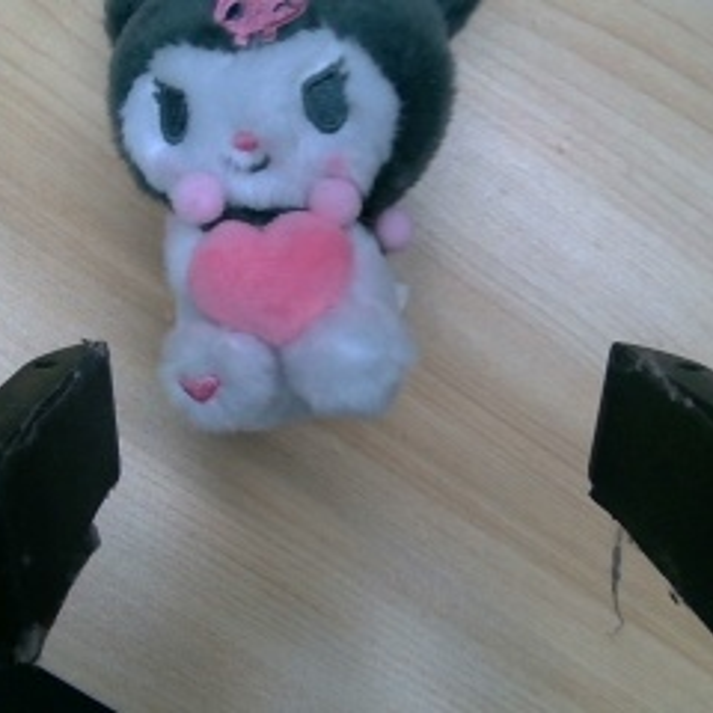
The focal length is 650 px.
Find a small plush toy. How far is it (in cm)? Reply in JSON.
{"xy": [283, 96], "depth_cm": 12.0}
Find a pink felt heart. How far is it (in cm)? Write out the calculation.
Position in the image: (268, 274)
Edge pixels: (201, 244), (340, 297)
Size in the image = sqrt((340 - 201)^2 + (297 - 244)^2) = 149 px
True size: about 2.8 cm
Depth = focal length * true size / size in the image = 650 * 2.8 / 149 = 12.2 cm
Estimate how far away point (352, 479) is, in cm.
17.2
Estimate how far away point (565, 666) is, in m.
0.178
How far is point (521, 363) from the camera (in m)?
0.175
